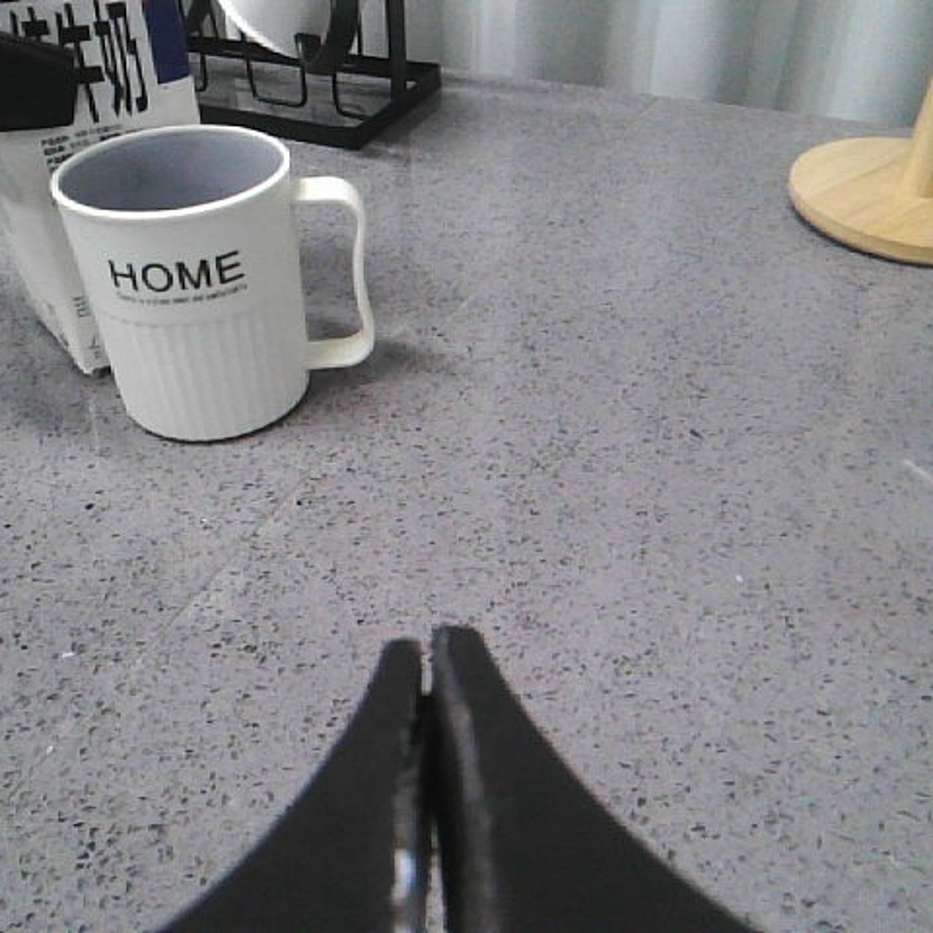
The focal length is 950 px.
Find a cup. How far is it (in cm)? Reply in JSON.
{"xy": [177, 212], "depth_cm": 29.9}
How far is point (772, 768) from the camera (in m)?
0.26
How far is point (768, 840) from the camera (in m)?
0.24
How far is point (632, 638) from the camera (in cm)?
29.5
